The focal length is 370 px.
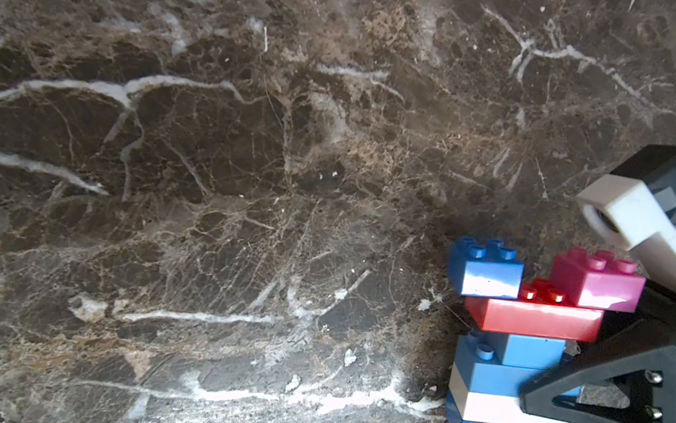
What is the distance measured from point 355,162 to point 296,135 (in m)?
0.04

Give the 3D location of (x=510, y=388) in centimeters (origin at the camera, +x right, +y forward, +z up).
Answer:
(10.1, 21.7, -9.9)

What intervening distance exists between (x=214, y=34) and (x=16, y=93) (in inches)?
3.83

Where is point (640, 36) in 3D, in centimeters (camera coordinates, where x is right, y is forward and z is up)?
(25.3, 34.2, 13.5)

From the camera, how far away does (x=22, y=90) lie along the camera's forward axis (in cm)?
17.1

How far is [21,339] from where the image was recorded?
6.54 inches

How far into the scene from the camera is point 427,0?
26.0 centimetres

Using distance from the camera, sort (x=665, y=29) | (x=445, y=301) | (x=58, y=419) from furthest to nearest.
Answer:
1. (x=665, y=29)
2. (x=445, y=301)
3. (x=58, y=419)

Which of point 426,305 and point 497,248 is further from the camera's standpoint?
point 426,305

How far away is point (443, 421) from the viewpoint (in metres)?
0.26

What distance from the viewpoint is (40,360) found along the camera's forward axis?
0.552 feet

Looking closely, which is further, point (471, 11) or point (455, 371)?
point (471, 11)

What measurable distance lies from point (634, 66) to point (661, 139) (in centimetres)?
6.8

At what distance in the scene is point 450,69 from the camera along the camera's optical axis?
0.874 ft

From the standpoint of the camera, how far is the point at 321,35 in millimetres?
230

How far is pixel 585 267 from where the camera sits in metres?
0.21

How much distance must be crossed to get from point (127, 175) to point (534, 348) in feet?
0.78

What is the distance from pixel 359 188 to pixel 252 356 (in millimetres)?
115

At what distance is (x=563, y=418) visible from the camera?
21.2 cm

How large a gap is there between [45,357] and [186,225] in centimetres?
9.1

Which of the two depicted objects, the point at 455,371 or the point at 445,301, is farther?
the point at 445,301

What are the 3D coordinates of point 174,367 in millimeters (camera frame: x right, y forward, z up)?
(-90, 192, -81)

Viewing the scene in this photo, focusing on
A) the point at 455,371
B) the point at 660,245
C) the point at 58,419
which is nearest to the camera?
the point at 58,419
